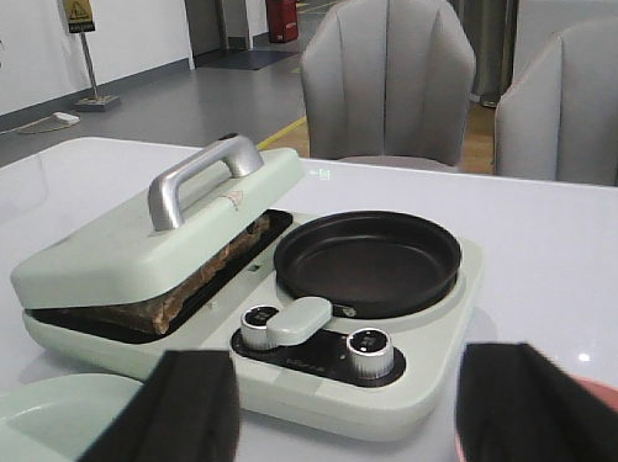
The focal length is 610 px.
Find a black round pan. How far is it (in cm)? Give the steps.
Location: (381, 264)
Opposite edges: (275, 264), (459, 264)
Span in pixels = 459 - 275 = 184 px
Actual span ~ 15.7 cm
Depth = focal length * actual span / span in pixels = 610 * 15.7 / 184 = 52.0 cm
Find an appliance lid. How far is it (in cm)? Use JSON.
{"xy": [116, 260], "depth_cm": 43.5}
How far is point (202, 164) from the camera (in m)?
0.495
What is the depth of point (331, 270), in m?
0.548
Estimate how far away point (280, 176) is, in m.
0.570
